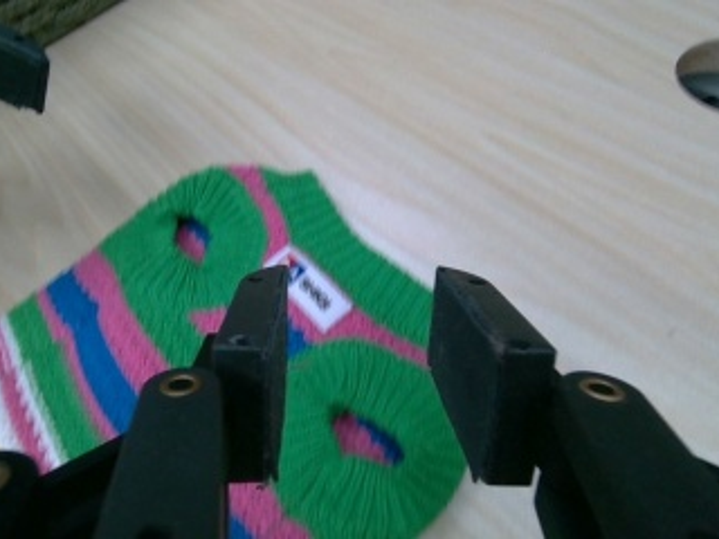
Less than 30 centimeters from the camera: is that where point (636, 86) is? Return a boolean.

true

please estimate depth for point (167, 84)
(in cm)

25.4

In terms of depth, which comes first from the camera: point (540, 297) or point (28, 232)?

point (540, 297)

